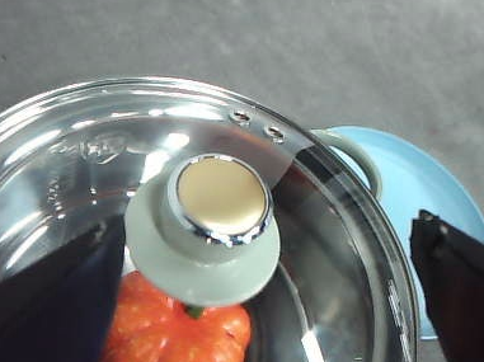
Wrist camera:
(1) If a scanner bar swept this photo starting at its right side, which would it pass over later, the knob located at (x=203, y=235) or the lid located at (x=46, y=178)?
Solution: the lid
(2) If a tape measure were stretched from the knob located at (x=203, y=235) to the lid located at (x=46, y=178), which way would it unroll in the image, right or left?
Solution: left
